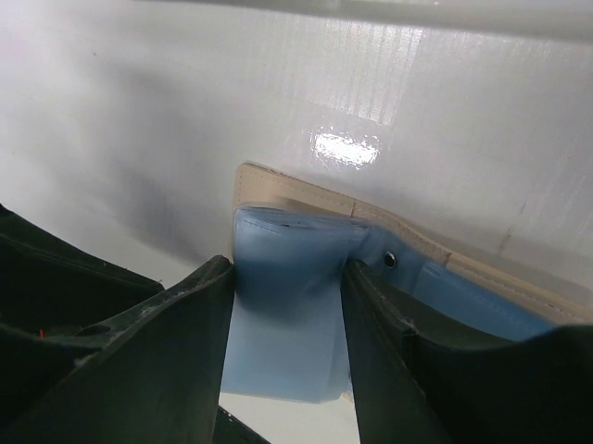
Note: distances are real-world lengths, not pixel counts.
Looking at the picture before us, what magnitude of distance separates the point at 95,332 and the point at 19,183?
0.30 m

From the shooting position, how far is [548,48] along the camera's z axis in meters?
0.10

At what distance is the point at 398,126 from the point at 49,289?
6.38 inches

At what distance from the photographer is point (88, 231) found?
0.26m

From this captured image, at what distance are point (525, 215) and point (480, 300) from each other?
0.104 ft

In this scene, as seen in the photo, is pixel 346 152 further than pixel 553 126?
Yes

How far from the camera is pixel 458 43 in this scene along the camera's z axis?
0.11 metres

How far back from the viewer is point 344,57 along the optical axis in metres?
0.13

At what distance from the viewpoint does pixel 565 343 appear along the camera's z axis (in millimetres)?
33

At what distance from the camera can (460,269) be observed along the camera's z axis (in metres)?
0.13

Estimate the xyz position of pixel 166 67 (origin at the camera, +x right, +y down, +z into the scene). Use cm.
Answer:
(-6.1, -7.3, 17.3)

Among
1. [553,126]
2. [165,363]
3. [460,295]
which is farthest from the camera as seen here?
[460,295]

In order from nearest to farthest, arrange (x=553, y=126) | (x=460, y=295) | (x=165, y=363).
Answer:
(x=165, y=363) < (x=553, y=126) < (x=460, y=295)

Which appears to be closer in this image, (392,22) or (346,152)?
(392,22)

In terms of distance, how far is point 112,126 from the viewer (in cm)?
20.8

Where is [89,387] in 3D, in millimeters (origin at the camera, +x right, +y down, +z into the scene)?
(-28, 23, 49)

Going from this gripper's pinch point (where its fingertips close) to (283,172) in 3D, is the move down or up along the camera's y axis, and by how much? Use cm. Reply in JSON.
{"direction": "up", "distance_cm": 3.9}

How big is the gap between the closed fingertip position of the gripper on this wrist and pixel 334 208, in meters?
0.03

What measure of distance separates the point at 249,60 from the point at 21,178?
248mm

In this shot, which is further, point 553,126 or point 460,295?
point 460,295

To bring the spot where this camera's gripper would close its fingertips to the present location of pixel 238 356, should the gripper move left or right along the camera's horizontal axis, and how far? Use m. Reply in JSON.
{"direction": "left", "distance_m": 0.022}

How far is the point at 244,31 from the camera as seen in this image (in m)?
0.15

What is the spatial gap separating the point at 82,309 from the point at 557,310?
194 millimetres

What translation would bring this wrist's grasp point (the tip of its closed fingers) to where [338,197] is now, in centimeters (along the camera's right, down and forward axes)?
(2.1, -2.8, 0.0)

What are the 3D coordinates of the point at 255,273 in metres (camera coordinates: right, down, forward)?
(-0.015, 0.021, 0.141)

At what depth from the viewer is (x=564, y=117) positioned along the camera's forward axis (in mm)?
104

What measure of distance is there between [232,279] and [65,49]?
176mm
